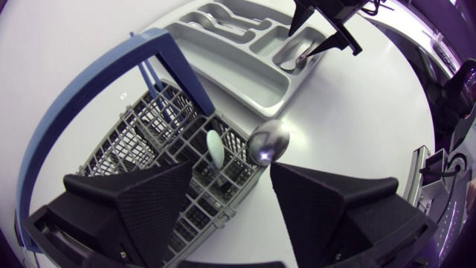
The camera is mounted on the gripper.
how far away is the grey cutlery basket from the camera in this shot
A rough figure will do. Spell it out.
fourteen centimetres

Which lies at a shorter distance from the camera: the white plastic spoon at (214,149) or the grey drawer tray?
the white plastic spoon

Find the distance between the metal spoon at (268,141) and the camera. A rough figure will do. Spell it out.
eleven centimetres

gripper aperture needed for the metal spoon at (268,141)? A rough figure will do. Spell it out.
three centimetres

